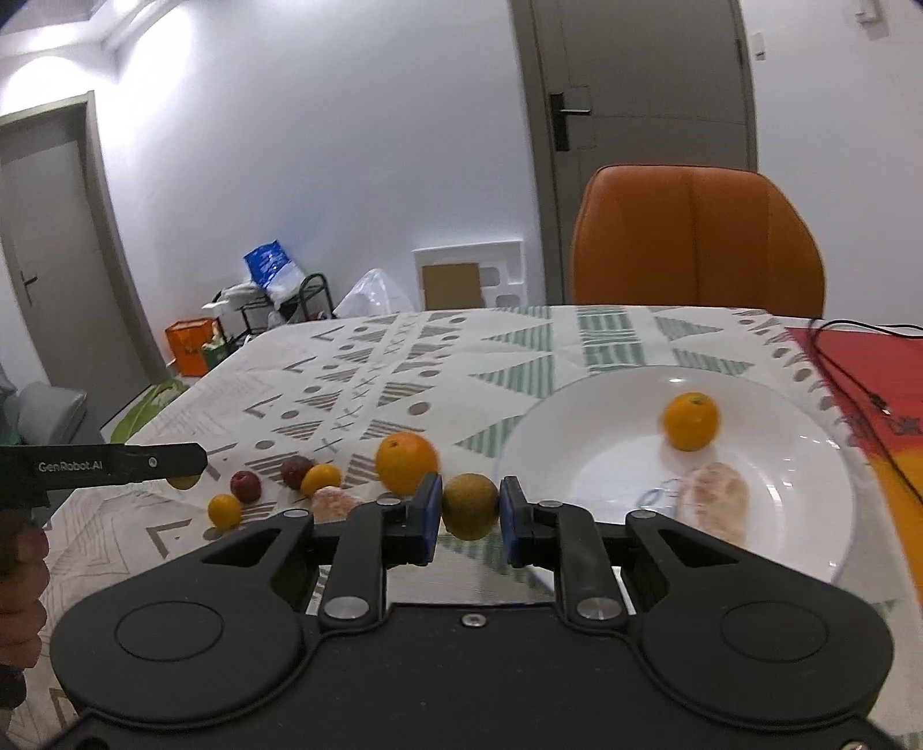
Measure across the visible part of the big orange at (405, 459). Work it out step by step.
Real size ≈ 4.1 cm
Endpoints: (380, 481), (429, 440)
Apparent size = √((429 − 380)² + (481 − 440)²) = 64 px
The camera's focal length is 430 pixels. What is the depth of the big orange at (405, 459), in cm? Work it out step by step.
Depth = focal length × real size ÷ apparent size = 430 × 4.1 ÷ 64 = 27.5 cm
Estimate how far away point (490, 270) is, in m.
1.699
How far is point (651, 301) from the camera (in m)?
0.659
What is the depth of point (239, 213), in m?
1.790
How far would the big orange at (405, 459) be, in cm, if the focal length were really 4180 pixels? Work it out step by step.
Depth = focal length × real size ÷ apparent size = 4180 × 4.1 ÷ 64 = 267.8 cm
